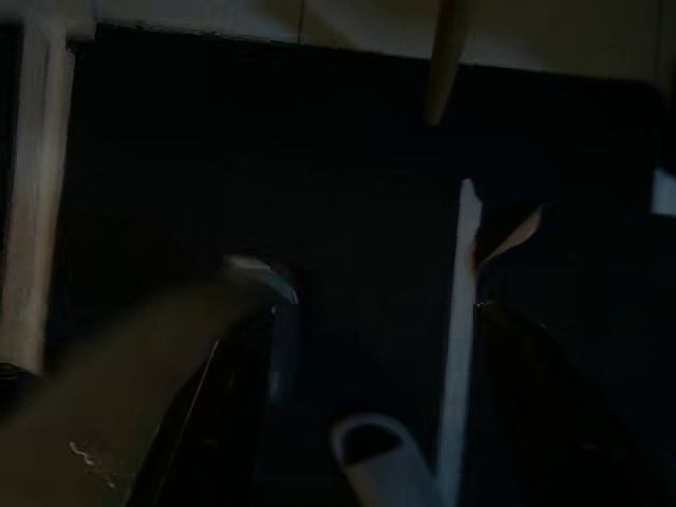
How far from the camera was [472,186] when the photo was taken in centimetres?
64.8

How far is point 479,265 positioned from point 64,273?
624 mm

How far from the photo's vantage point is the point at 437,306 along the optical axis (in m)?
0.643

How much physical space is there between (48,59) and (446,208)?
0.664 m

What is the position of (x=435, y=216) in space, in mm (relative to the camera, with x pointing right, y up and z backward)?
(148, 54, -651)

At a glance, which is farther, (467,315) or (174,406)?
(467,315)

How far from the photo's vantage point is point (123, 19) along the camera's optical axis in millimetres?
671

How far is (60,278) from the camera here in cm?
63.8

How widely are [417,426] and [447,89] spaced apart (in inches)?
19.00

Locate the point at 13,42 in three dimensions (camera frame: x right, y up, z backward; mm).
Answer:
(-511, 328, -656)

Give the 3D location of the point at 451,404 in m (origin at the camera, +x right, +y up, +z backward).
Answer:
(0.164, -0.222, -0.615)

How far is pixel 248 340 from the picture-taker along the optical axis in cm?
9.4

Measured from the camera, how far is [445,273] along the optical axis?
25.42 inches

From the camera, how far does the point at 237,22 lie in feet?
2.223

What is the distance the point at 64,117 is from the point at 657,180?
3.089ft

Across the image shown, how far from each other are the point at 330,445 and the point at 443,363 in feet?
0.676

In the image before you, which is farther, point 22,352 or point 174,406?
point 22,352

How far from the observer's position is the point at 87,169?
25.77 inches

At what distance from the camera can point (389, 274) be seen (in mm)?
656

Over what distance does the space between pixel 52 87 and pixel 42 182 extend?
0.497 ft
